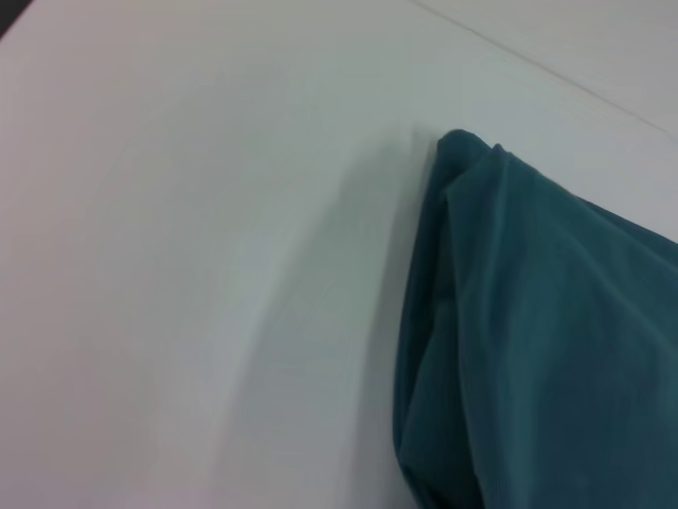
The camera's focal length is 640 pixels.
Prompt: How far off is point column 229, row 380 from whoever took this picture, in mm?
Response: About 221 mm.

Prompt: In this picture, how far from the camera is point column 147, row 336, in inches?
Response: Estimated at 8.5 in.

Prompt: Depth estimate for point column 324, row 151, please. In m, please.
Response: That's 0.288 m.

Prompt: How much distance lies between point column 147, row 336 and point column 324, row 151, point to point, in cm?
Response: Somewhere around 11.8 cm.

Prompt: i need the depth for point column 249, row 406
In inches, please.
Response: Estimated at 8.6 in.

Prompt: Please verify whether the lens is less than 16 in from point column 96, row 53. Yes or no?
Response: yes

